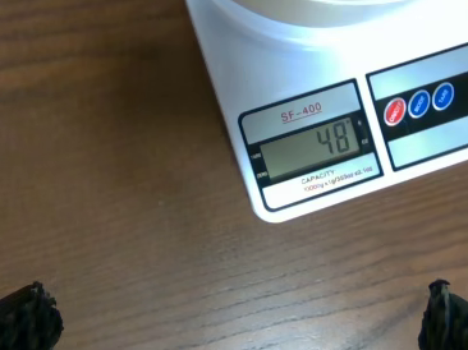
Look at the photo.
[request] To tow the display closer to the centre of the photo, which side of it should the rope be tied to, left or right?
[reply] Left
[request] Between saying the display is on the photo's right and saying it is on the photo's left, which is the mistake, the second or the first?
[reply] The second
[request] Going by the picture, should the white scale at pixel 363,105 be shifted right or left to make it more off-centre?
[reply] Right
